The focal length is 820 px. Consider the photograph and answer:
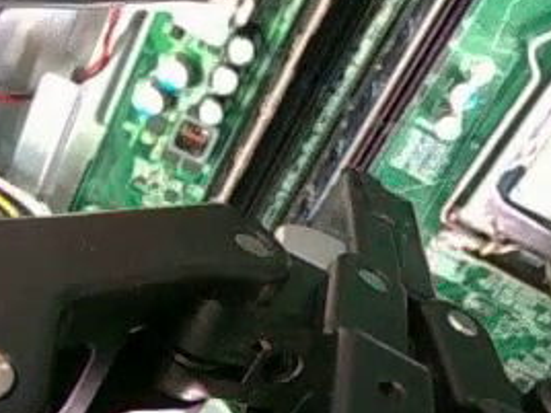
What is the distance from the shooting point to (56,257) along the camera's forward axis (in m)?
0.095

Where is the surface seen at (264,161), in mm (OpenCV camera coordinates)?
(-3, -11, 215)

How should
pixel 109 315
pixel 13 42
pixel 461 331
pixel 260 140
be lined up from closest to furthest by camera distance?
pixel 109 315 < pixel 461 331 < pixel 260 140 < pixel 13 42

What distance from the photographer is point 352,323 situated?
0.359 ft

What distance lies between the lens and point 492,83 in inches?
8.25

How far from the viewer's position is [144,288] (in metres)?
0.101

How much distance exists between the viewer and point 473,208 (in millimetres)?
220

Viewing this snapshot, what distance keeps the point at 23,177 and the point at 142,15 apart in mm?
60

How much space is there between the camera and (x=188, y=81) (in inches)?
8.26

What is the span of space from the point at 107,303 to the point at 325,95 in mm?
123

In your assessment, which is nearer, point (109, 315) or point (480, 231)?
point (109, 315)

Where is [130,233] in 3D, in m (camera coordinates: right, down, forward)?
(-0.019, 0.004, 0.108)

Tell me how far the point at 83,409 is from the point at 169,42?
13.0 centimetres

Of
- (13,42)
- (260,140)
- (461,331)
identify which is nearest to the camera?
(461,331)

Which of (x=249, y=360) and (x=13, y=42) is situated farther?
(x=13, y=42)

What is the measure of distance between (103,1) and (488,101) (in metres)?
0.101

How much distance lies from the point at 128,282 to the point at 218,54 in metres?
0.122

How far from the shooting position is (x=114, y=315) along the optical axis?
0.099 m

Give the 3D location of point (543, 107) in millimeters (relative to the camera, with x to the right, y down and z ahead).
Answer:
(68, -25, 207)

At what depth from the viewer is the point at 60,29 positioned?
0.763 ft

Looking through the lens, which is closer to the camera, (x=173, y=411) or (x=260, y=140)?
(x=173, y=411)

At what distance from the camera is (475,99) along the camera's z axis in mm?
211

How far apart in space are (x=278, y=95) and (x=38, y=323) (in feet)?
0.399
